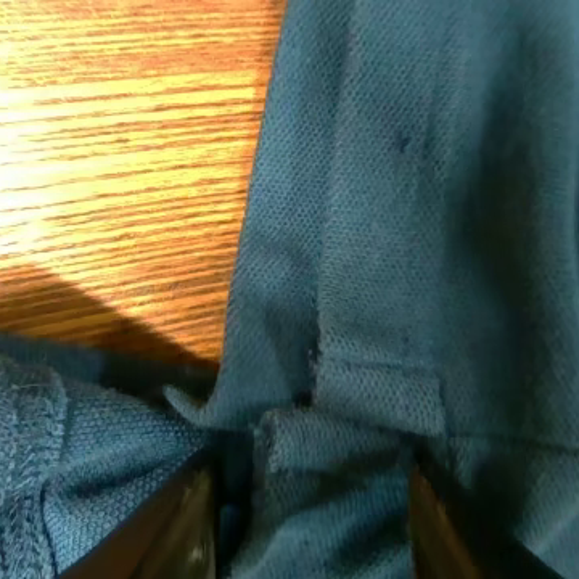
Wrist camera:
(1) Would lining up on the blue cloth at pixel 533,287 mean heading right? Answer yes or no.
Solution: Yes
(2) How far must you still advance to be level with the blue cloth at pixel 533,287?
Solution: 0.02 m
